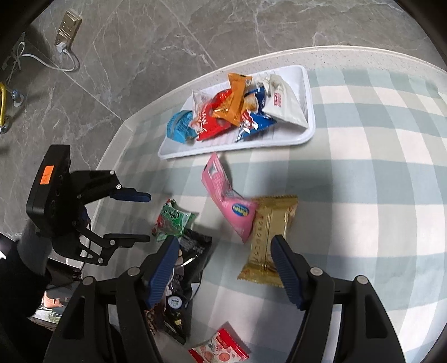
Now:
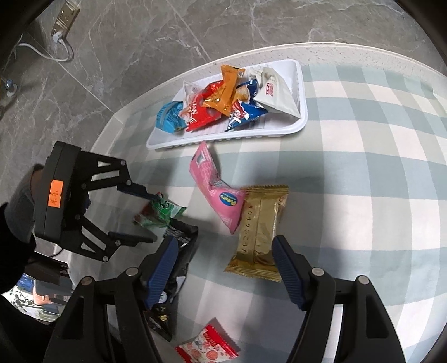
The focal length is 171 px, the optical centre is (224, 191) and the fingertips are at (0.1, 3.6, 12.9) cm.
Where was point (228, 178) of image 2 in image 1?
[239, 188]
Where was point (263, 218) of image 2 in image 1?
[273, 228]
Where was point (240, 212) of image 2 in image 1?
[252, 222]
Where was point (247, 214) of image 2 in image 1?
[258, 224]
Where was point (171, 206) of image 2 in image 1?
[181, 214]
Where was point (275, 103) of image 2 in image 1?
[283, 113]
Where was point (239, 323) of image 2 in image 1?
[250, 326]
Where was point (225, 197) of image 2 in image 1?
[237, 208]
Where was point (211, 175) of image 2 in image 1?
[223, 186]
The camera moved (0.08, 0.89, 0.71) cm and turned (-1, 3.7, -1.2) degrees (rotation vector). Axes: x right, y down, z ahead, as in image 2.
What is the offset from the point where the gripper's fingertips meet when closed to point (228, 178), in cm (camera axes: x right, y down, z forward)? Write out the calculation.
Same point in image 1: (239, 188)
Lens distortion: small
Corrected for the turn = (239, 188) rotated by (1, -3.7, 1.2) degrees = (228, 185)
Parallax in y = 185 - 178 = 7 px, too small to triangulate
Depth ≈ 21.2 cm
Right of the camera = (x - centre x) * depth / focal length = (228 - 224) * 21.2 / 171 = 0.5 cm
Down from the camera = (y - centre y) * depth / focal length = (178 - 191) * 21.2 / 171 = -1.6 cm
Offset = (right, down, depth) - fingertips = (0.5, -1.6, 21.2) - (0.1, 3.6, 12.9) = (0.4, -5.2, 8.3) cm
Is that point where the fingertips would close? no
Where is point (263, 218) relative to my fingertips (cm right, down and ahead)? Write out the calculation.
Same point in image 1: (273, 228)
Lens distortion: small
Corrected for the turn = (273, 228) rotated by (1, -3.7, 1.2) degrees = (260, 225)
Parallax in y = 225 - 218 = 7 px, too small to triangulate
Depth ≈ 15.0 cm
Right of the camera = (x - centre x) * depth / focal length = (263 - 224) * 15.0 / 171 = 3.4 cm
Down from the camera = (y - centre y) * depth / focal length = (218 - 191) * 15.0 / 171 = 2.4 cm
Offset = (right, down, depth) - fingertips = (3.4, 2.4, 15.0) - (0.1, 3.6, 12.9) = (3.3, -1.2, 2.1) cm
Is that point where the fingertips would close? no
